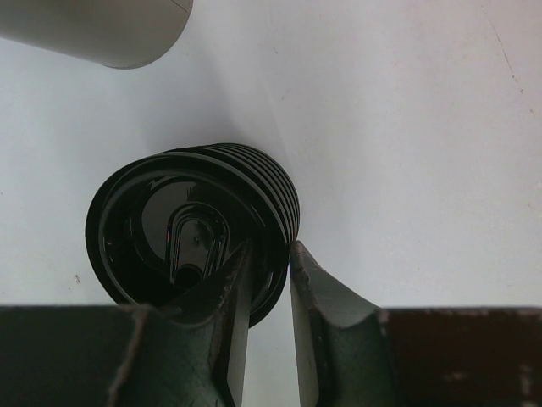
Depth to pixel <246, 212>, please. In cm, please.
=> 13.6 centimeters
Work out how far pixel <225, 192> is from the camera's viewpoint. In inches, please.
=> 5.2 inches
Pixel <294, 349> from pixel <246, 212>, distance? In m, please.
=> 0.151 meters
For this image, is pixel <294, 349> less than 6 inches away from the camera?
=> no
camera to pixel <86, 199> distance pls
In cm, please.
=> 25.0 centimeters
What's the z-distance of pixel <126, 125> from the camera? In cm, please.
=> 22.8 centimeters
